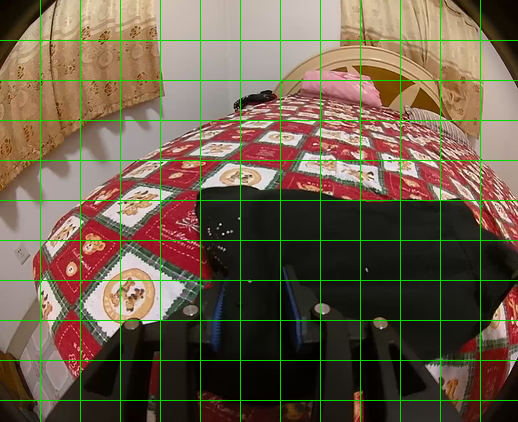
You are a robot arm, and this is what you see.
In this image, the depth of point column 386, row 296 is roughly 10.7 cm.
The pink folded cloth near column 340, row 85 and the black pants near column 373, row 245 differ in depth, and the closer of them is the black pants.
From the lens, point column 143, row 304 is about 12.5 cm away.
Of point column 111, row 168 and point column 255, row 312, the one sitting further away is point column 111, row 168.
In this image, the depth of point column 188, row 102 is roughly 131.5 cm.
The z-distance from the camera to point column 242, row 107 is 140.5 cm.
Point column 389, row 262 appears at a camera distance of 12.6 cm.
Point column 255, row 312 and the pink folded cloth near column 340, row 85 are 143.6 cm apart.
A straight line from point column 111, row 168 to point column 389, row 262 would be 129.8 cm long.
